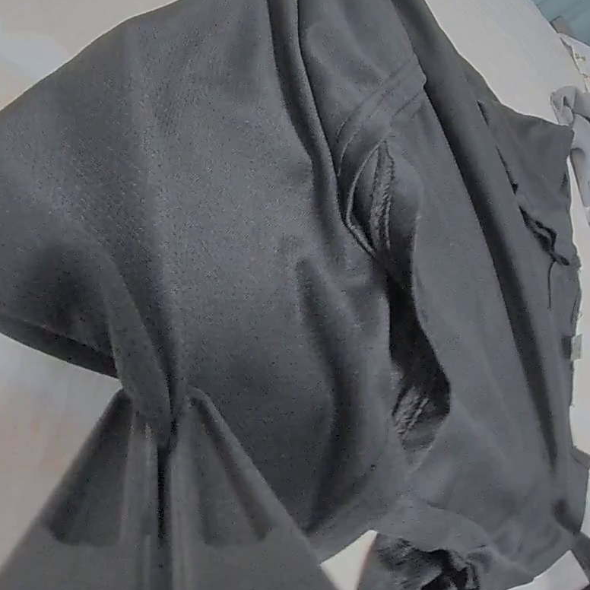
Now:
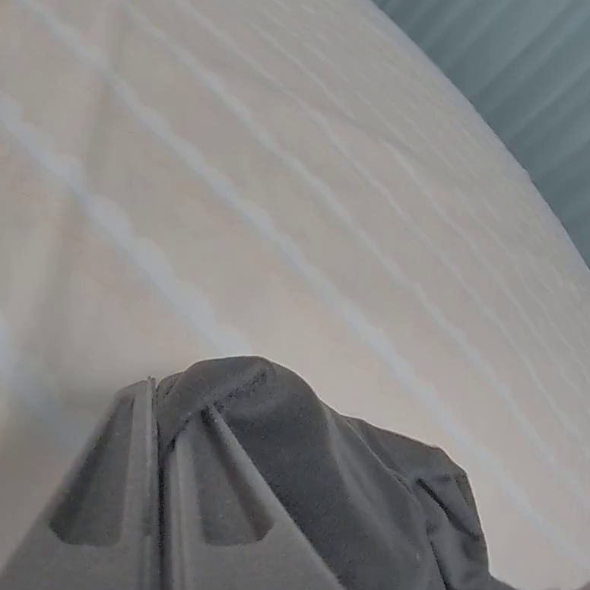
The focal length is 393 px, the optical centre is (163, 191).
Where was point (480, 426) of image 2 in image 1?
out of view
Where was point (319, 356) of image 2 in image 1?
out of view
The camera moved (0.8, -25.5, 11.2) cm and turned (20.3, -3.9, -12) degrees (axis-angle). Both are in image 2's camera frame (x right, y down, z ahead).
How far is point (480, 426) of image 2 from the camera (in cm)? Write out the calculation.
Same point in image 1: out of view, so can't triangulate
Depth by eye ≈ 22.2 cm
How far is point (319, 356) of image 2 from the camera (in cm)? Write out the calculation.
Same point in image 1: out of view, so can't triangulate
Depth by eye ≈ 19.6 cm
